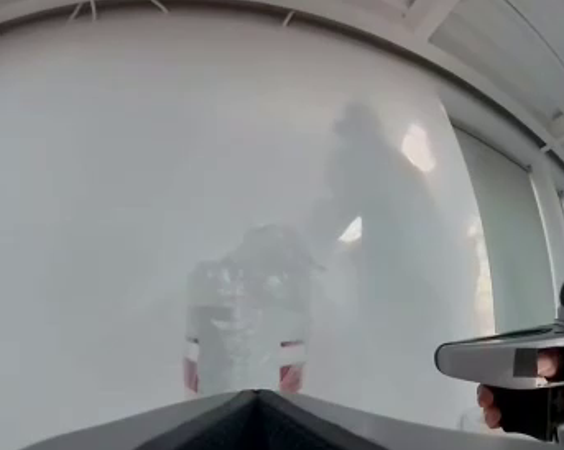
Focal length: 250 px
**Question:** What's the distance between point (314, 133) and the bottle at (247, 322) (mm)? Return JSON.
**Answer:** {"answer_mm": 757}

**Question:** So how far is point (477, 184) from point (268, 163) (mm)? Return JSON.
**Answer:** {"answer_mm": 1437}

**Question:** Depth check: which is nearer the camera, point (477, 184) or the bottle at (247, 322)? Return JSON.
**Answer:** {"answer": "bottle at (247, 322)"}

